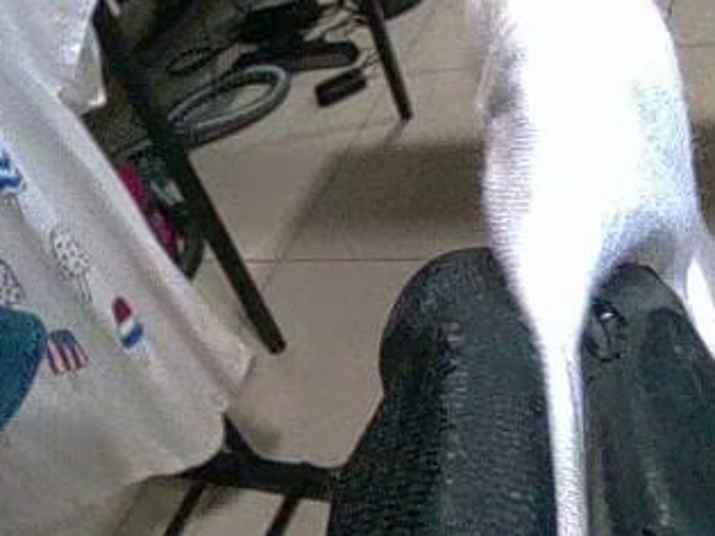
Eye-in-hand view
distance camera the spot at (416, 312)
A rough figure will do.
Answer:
The picture puts the spot at (416, 312) at a depth of 7 centimetres.
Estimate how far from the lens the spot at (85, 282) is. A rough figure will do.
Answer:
The z-distance from the camera to the spot at (85, 282) is 84 centimetres.
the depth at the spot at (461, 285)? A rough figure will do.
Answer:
The spot at (461, 285) appears at a camera distance of 7 centimetres.
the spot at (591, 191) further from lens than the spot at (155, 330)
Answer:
no
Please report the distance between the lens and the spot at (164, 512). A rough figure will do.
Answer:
The spot at (164, 512) sits 117 centimetres from the camera.
